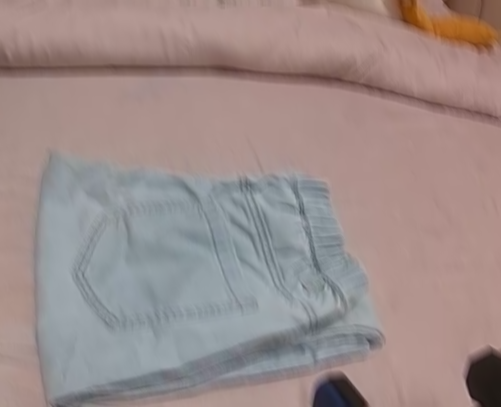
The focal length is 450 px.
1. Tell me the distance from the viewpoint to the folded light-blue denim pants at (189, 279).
roughly 29.0 cm
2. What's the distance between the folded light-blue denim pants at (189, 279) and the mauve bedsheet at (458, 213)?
roughly 33.6 cm
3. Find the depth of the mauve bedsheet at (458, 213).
roughly 46.9 cm
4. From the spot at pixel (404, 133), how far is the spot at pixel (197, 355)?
roughly 44.3 cm
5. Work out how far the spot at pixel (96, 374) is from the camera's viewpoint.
roughly 23.0 cm
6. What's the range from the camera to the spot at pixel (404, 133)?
roughly 57.6 cm
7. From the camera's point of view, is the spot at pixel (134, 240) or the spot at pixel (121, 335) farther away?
the spot at pixel (134, 240)
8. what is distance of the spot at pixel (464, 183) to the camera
roughly 52.3 cm
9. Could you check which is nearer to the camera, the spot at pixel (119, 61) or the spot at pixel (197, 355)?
the spot at pixel (197, 355)
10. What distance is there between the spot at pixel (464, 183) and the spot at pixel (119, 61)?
roughly 46.2 cm
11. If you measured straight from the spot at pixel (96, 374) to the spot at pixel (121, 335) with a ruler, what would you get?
roughly 3.0 cm
